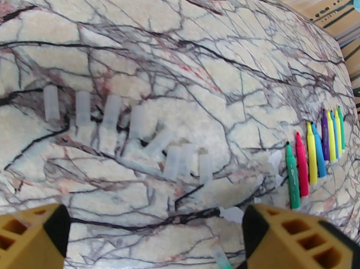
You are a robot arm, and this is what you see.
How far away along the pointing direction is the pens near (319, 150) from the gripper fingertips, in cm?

19.3 centimeters

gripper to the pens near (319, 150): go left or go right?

right

